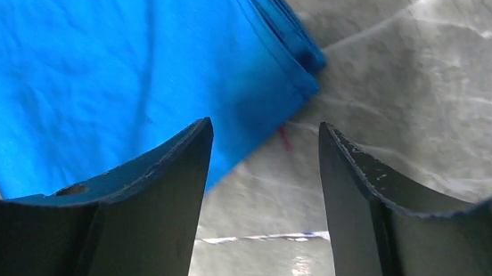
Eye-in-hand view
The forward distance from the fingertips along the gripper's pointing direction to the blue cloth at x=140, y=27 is 6.5 cm.
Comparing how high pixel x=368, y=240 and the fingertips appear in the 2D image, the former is lower.
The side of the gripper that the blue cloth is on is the left.
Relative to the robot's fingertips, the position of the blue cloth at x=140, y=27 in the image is higher.
